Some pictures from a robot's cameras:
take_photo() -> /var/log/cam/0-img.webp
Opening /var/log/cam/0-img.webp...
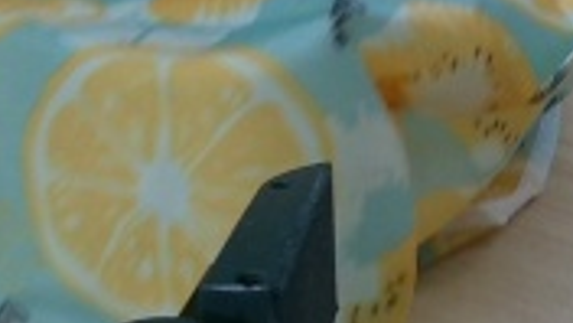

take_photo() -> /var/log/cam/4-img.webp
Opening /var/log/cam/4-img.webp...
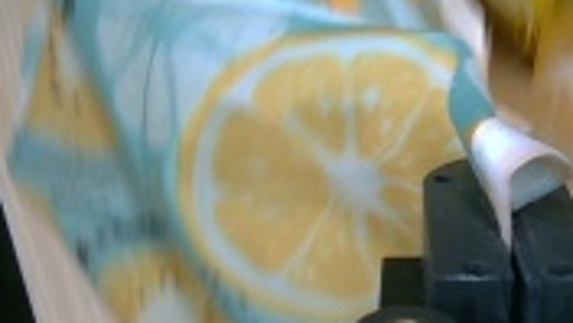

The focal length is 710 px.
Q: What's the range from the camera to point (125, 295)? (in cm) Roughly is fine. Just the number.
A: 17
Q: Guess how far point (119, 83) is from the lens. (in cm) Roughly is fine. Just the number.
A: 18
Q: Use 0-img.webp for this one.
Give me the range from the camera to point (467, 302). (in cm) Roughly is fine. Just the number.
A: 19
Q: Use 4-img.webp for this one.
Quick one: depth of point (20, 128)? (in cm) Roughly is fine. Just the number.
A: 19
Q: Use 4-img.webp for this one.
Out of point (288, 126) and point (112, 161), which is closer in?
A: point (288, 126)
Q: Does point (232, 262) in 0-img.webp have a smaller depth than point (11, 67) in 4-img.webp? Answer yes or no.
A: Yes
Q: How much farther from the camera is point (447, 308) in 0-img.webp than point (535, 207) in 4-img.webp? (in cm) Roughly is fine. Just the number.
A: 10
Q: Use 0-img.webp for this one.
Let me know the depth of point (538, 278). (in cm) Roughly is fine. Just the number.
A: 19
